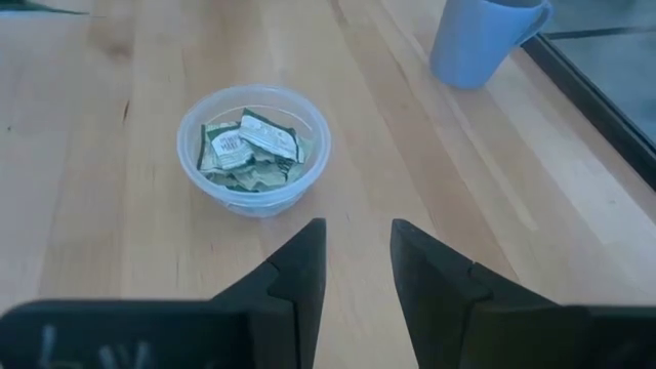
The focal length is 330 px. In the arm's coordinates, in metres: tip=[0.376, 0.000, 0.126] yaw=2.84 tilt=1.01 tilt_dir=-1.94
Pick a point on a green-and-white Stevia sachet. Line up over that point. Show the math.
Green-and-white Stevia sachet: at (270, 136)
Where the gripper would land: (324, 337)
Error right in the picture ≈ -0.046 m
Error up in the picture ≈ 0.126 m
Picture right, in the arm's axes = (cos(yaw), sin(yaw)) = (cos(2.84), sin(2.84)) = (-0.955, 0.297)
Picture up, in the arm's axes = (-sin(yaw), cos(yaw)) = (-0.297, -0.955)
Move = error right × picture right + error up × picture up = -0.046 × (-0.955, 0.297) + 0.126 × (-0.297, -0.955) = (0.007, -0.134) m
New position = tip + move = (0.376, 0.000) + (0.007, -0.134) = (0.383, -0.134) m
Length of the move = √(0.007² + (-0.134)²) = 0.134 m
Lined up before moving (within 0.02 m)? 0.134 ≥ 0.02, so no
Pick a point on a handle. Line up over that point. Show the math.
Handle: at (525, 35)
Where the gripper would land: (324, 337)
Error right in the picture ≈ 0.199 m
Error up in the picture ≈ 0.277 m
Picture right, in the arm's axes = (cos(yaw), sin(yaw)) = (cos(2.84), sin(2.84)) = (-0.955, 0.297)
Picture up, in the arm's axes = (-sin(yaw), cos(yaw)) = (-0.297, -0.955)
Move = error right × picture right + error up × picture up = 0.199 × (-0.955, 0.297) + 0.277 × (-0.297, -0.955) = (-0.272, -0.205) m
New position = tip + move = (0.376, 0.000) + (-0.272, -0.205) = (0.104, -0.205) m
Length of the move = √((-0.272)² + (-0.205)²) = 0.341 m
Lined up before moving (within 0.02 m)? 0.341 ≥ 0.02, so no
